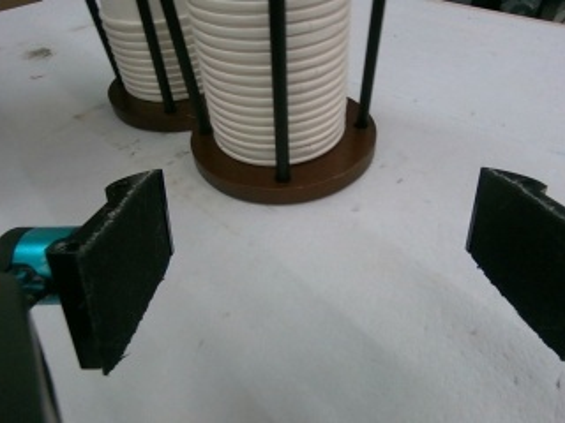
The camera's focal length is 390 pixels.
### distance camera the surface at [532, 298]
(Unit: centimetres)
8.2cm

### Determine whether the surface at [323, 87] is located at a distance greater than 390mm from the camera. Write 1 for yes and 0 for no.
0

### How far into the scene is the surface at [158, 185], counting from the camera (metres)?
0.100m

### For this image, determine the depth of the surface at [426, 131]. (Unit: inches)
9.3in

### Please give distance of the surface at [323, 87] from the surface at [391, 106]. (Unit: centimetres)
9.5cm

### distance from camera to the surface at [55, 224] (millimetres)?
195mm

